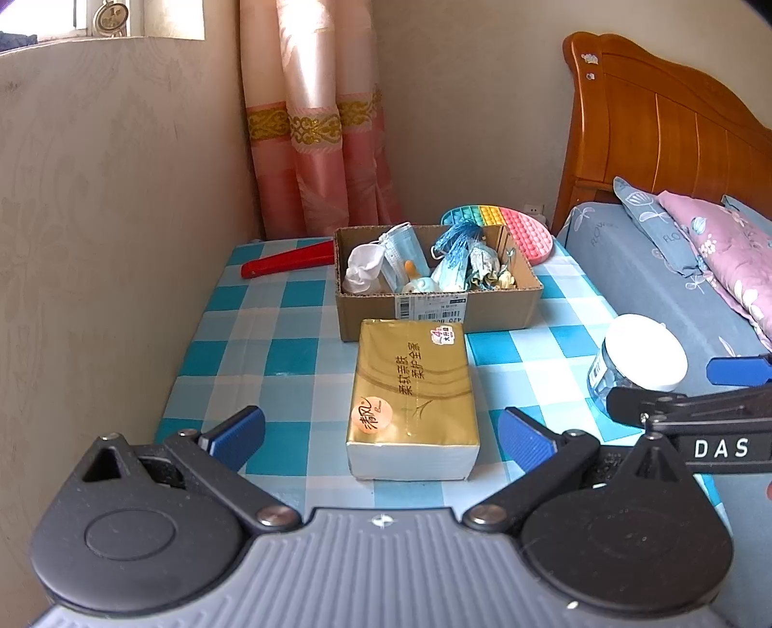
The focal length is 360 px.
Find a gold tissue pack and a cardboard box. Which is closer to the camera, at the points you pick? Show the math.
Gold tissue pack: pixel (413, 401), depth ≈ 26.5 cm
Cardboard box: pixel (437, 309), depth ≈ 37.4 cm
Comparison: 26.5 < 37.4
Answer: gold tissue pack
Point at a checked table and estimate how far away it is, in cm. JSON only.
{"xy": [270, 338], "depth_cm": 40.6}
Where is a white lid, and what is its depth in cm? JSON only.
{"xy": [644, 360], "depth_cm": 27.4}
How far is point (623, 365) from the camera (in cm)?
28.0
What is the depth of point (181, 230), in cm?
38.3
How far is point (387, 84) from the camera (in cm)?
95.4
